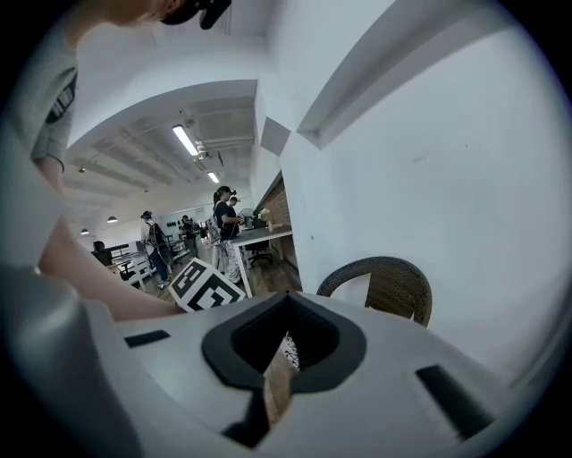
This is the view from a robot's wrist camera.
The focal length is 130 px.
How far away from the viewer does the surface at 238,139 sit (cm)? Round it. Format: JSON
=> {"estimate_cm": 263}
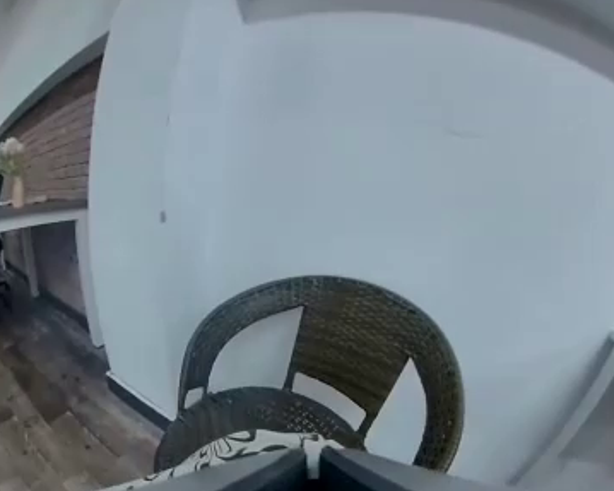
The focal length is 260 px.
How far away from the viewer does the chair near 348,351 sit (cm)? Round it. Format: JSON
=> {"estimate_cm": 55}
